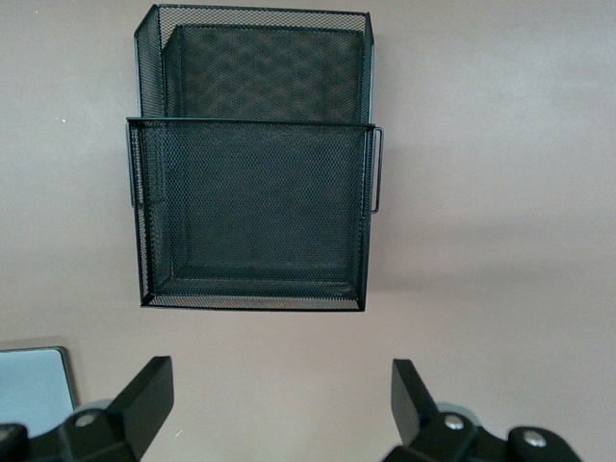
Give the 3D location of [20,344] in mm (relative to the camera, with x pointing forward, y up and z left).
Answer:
(571, -173, 449)

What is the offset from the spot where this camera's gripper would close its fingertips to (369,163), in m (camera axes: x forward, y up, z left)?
(0.232, 0.133, -0.073)

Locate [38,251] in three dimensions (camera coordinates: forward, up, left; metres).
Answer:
(0.543, -0.028, 0.401)

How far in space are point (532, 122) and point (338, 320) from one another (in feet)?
1.298

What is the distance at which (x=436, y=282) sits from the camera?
0.558 metres

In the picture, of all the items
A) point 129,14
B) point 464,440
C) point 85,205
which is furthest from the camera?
point 85,205

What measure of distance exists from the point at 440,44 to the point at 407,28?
0.161ft

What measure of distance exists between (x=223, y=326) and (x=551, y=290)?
0.503 meters

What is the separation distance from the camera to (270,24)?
1.599 ft

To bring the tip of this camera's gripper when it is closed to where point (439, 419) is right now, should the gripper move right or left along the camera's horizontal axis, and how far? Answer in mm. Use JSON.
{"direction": "right", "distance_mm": 48}

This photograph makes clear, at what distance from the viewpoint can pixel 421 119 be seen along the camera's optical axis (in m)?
0.512

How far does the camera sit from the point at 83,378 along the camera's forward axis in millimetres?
585

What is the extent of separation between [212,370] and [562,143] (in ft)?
2.023

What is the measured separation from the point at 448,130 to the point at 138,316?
20.87 inches

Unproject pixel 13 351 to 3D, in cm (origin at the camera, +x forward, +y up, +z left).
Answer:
(57.0, -18.4, 45.8)

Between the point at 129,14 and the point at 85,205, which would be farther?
the point at 85,205

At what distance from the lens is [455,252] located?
549mm

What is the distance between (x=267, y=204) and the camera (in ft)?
1.741

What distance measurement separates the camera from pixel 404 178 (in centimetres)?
52.8

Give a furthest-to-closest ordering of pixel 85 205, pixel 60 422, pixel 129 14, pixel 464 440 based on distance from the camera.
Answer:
pixel 60 422 → pixel 85 205 → pixel 129 14 → pixel 464 440

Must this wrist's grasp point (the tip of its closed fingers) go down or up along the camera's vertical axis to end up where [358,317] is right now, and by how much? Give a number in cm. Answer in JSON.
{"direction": "down", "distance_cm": 6.9}

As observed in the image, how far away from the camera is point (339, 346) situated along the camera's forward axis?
57.6 centimetres

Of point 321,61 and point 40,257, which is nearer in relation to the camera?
point 321,61

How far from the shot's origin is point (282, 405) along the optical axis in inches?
23.47

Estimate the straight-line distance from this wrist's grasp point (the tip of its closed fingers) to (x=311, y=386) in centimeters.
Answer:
46.5

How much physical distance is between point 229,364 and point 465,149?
1.561 feet

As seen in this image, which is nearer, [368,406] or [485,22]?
[485,22]
